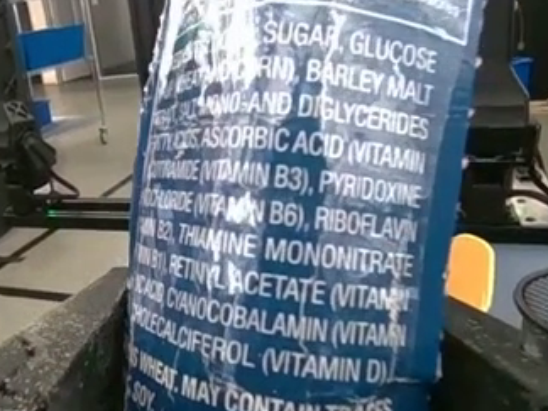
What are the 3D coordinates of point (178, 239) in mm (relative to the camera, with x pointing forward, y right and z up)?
(74, -13, -5)

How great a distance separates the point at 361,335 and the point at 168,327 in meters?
0.025

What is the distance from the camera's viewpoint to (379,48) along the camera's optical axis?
0.237ft

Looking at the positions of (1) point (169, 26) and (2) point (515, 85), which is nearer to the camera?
(1) point (169, 26)

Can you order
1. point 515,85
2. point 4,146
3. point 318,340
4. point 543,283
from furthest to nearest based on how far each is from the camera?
1. point 4,146
2. point 515,85
3. point 543,283
4. point 318,340

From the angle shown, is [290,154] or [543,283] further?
[543,283]

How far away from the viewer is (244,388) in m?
0.069

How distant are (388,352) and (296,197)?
23 millimetres

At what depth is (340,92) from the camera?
0.071 m

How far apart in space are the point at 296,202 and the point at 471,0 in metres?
0.037

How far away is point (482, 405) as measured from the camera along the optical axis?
7.2 cm

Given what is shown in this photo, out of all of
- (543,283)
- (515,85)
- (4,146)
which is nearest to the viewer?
(543,283)

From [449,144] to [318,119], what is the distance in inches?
0.70

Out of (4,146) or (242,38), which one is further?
(4,146)

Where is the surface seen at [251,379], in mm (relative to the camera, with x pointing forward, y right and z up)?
(69, -3, -22)

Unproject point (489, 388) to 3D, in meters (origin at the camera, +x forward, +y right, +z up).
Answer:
(0.070, 0.025, -0.022)

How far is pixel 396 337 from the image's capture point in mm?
72

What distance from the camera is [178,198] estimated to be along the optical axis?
0.075 meters

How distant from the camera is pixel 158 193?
0.078m

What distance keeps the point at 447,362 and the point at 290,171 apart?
0.111ft

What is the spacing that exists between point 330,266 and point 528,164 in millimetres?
617

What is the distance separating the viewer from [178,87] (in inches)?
3.09

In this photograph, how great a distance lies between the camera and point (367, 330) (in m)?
0.071
